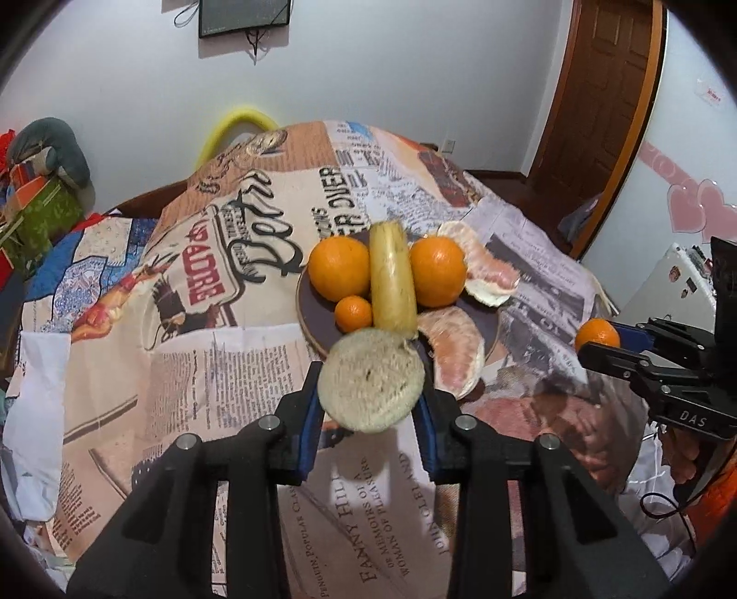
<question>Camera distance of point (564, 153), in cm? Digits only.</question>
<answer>154.6</answer>
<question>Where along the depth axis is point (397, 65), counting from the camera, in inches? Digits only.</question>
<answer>43.9</answer>
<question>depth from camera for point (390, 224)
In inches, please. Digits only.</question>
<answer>9.2</answer>
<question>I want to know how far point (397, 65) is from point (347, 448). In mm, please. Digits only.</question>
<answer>1631</answer>
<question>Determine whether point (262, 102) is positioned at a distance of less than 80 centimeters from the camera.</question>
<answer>no</answer>
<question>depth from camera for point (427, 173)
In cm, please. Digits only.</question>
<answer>51.3</answer>
